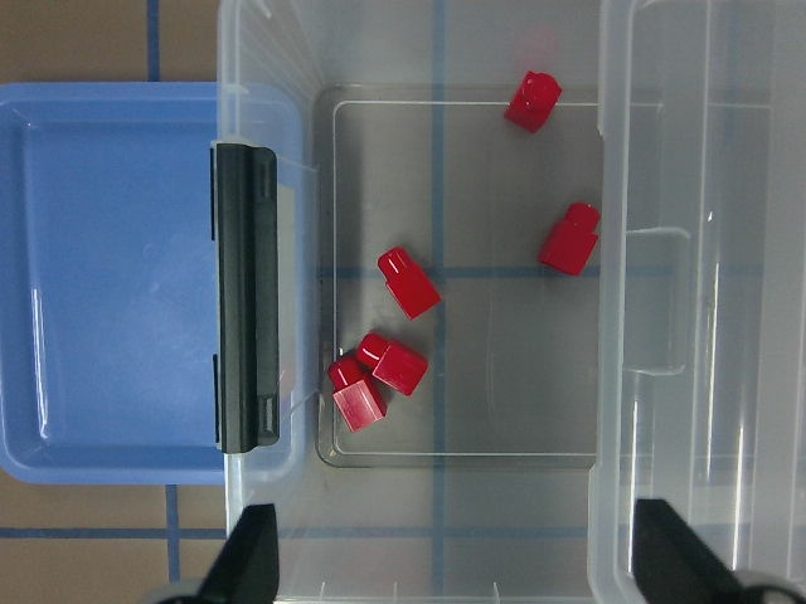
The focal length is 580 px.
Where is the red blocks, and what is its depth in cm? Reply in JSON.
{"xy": [408, 281], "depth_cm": 46.6}
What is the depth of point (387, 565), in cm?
52.9
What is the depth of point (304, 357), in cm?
47.3
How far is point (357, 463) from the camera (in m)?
0.52
